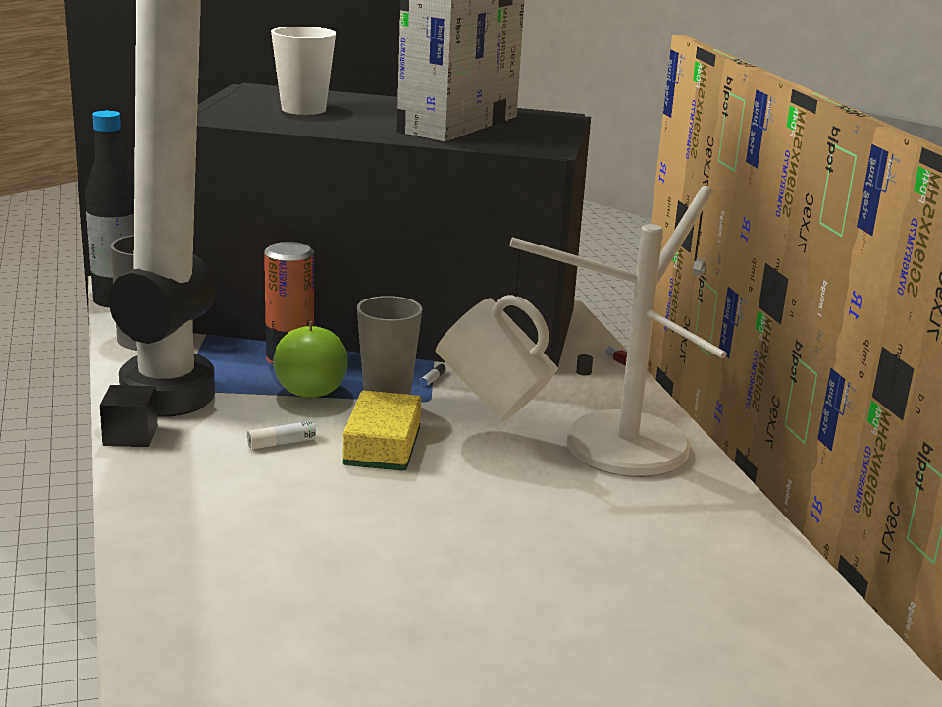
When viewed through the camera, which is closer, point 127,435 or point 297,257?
point 127,435

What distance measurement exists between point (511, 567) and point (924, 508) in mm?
455

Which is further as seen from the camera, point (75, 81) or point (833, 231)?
point (75, 81)

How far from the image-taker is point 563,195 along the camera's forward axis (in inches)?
52.51

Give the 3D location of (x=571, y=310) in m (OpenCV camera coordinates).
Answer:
(0.125, -0.053, 1.568)

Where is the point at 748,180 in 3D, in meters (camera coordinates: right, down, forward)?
(0.340, -0.212, 1.547)

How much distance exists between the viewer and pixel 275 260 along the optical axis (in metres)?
1.341

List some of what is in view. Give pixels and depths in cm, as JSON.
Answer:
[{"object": "plug", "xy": [617, 354], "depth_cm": 145.6}, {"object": "cap", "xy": [584, 364], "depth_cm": 141.6}]

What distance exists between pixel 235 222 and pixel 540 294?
35.0cm

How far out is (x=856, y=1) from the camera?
4.120 m

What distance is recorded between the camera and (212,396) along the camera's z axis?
1310 millimetres

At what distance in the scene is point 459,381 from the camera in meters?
1.392

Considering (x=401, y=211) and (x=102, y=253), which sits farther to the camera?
(x=102, y=253)

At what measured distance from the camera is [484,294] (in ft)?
4.571

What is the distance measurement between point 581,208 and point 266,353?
1.376ft

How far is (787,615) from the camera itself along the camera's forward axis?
102.0 cm

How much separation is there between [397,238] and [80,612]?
1380mm

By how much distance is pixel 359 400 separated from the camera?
4.119ft
